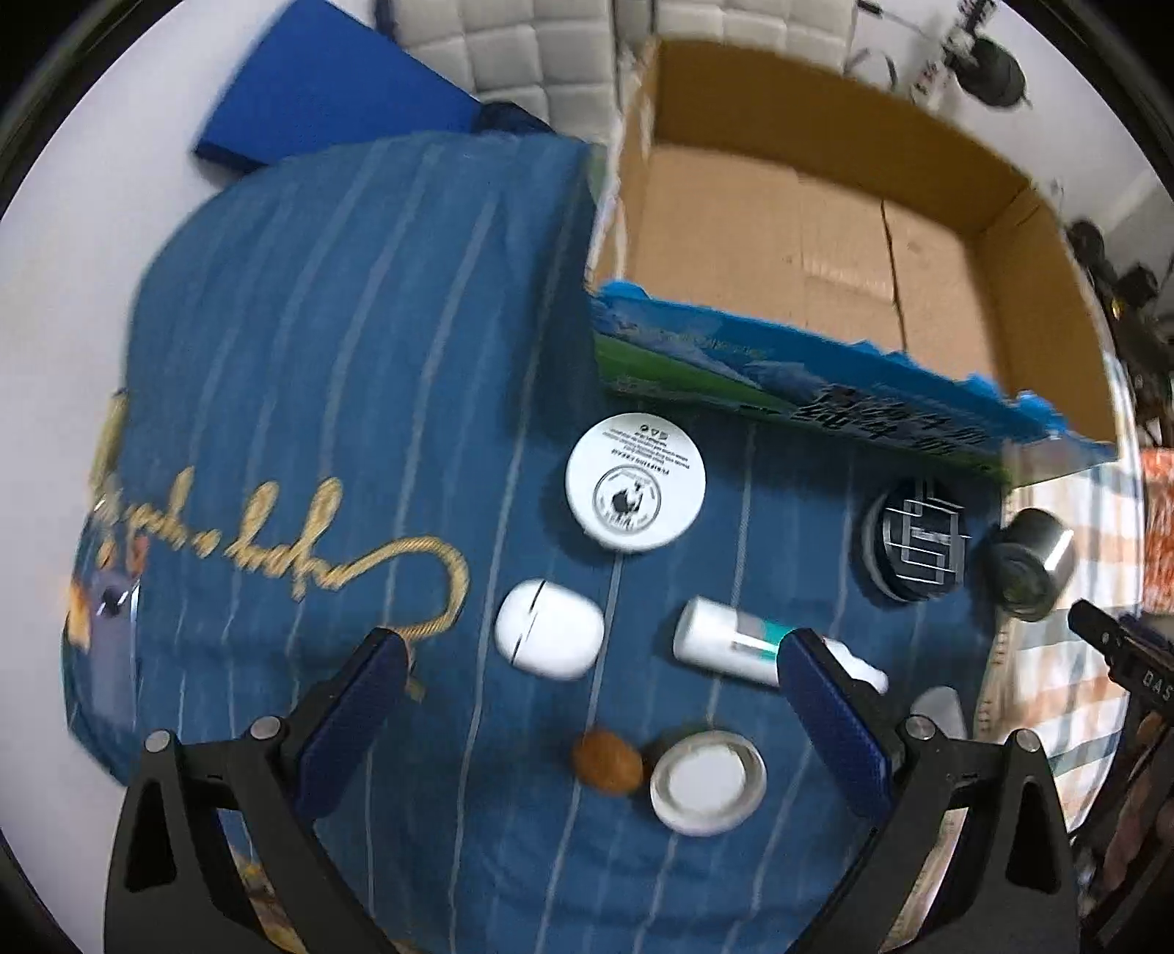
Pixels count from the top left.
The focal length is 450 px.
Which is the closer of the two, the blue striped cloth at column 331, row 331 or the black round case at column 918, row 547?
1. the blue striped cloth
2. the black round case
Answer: 2
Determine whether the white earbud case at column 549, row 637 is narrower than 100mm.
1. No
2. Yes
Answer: 2
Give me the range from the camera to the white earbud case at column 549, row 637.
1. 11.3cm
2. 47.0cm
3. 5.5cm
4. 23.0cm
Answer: 4
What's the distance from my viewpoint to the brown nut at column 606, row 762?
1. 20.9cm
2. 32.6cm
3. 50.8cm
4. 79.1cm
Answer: 1
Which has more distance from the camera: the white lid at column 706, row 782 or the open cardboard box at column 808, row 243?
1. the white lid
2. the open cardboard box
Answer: 2
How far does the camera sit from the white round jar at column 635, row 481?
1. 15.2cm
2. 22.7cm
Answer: 2
